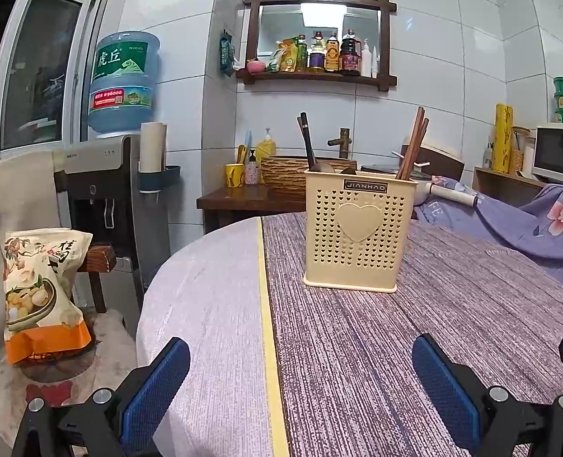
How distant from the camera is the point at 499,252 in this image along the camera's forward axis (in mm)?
505

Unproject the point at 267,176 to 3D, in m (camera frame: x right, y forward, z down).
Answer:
(-0.055, 1.049, -0.199)

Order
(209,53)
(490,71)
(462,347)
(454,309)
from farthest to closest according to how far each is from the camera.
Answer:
(490,71) → (209,53) → (454,309) → (462,347)

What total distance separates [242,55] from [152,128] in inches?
29.80

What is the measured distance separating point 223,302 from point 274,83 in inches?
49.55

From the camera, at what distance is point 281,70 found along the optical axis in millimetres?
1171

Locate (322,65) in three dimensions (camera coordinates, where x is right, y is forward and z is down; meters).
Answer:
(0.176, 1.141, -0.779)

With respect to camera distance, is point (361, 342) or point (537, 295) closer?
point (361, 342)

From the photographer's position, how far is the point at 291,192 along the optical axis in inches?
39.77

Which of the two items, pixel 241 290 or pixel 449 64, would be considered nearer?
pixel 241 290

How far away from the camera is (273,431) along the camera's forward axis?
15.8 cm

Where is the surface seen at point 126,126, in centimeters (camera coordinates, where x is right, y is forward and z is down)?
(-55.9, 84.1, -38.1)

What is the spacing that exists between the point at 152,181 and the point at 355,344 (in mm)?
818

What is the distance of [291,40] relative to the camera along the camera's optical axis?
1130 mm

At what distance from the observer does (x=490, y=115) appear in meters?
1.121

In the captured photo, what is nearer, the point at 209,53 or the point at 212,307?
the point at 212,307

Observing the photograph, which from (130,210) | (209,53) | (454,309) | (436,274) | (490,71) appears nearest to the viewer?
(454,309)

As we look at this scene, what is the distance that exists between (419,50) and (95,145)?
4.979 feet

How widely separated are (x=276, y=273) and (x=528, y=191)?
1172mm

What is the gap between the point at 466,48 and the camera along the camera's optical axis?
1.033m

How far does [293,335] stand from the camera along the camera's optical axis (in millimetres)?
271

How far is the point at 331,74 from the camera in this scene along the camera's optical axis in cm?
113.9

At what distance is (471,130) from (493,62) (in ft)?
1.642
